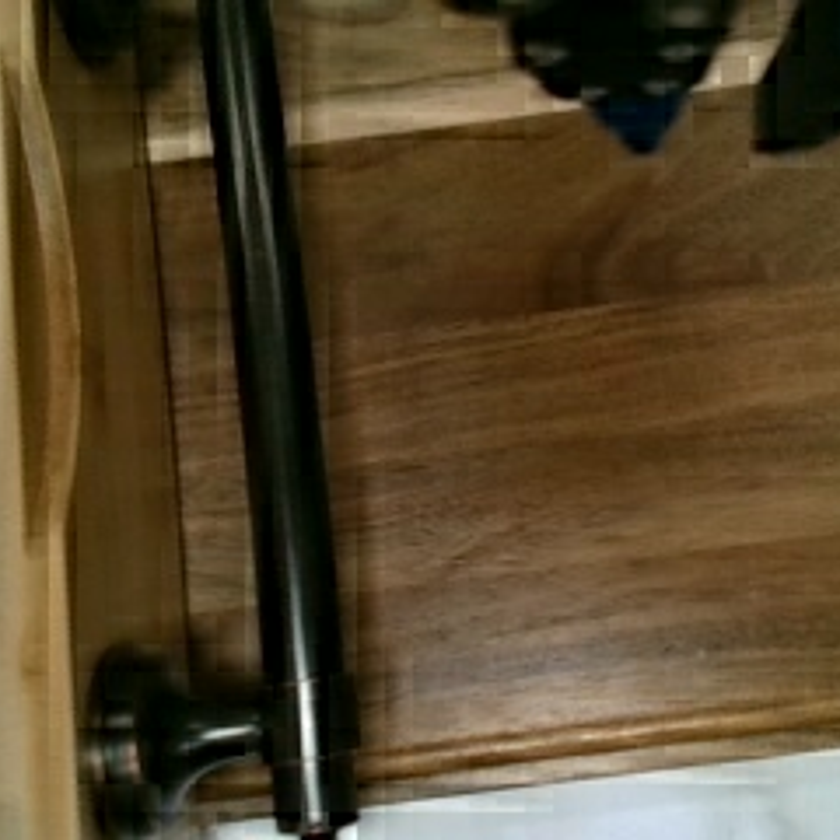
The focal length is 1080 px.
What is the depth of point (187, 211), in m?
0.38
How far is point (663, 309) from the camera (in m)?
0.37
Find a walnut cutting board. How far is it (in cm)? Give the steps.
Position in the image: (768, 509)
Edge pixels: (715, 97), (792, 747)
Span in pixels = sqrt((792 - 715)^2 + (747 - 97)^2) = 655 px
Physical span ≈ 22.1 cm
Depth = focal length * physical span / span in pixels = 1080 * 22.1 / 655 = 36.4 cm
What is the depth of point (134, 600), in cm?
30.2
